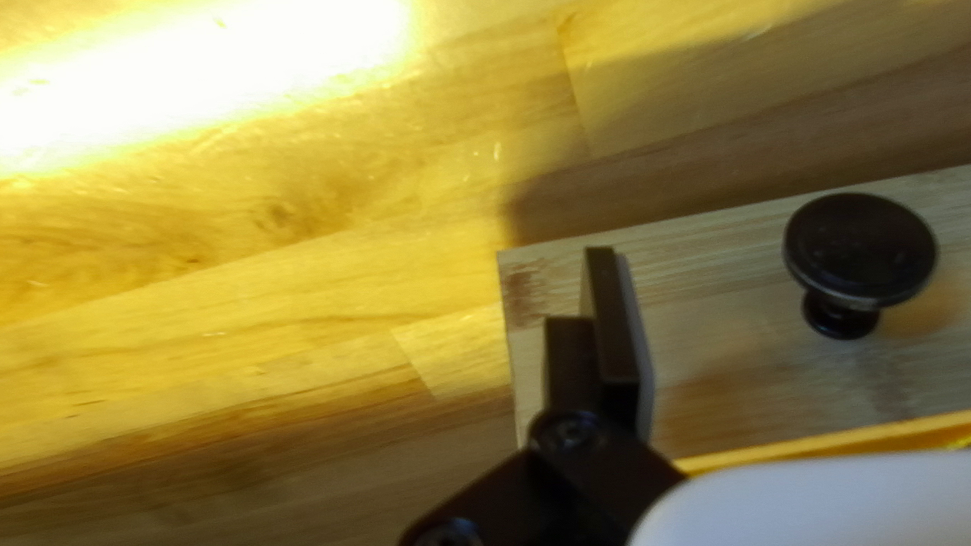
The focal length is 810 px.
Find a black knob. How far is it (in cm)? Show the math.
Pixel: (860, 243)
Edge pixels: (798, 282), (931, 234)
Apparent size = √((931 - 798)² + (282 - 234)²) = 141 px
True size ≈ 3.0 cm
Distance = focal length × true size / apparent size = 810 × 3.0 / 141 = 17.2 cm
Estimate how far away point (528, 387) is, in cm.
18.3
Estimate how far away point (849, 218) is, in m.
0.173
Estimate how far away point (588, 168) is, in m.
0.209
